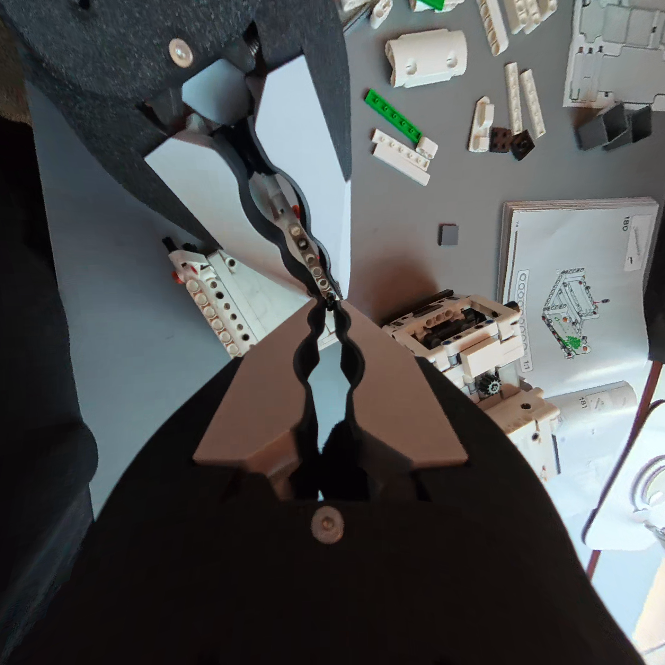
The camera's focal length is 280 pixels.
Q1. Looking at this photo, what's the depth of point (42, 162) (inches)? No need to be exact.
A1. Depth: 6 inches.

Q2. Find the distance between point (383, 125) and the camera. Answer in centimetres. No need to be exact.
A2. Point (383, 125) sits about 20 centimetres away.

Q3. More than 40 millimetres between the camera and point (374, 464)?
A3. yes

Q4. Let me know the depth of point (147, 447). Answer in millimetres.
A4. I'd estimate 67 millimetres.

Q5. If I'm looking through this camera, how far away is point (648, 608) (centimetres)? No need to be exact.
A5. Close to 207 centimetres.

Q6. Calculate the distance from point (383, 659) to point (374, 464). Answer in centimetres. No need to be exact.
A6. I get 3 centimetres.

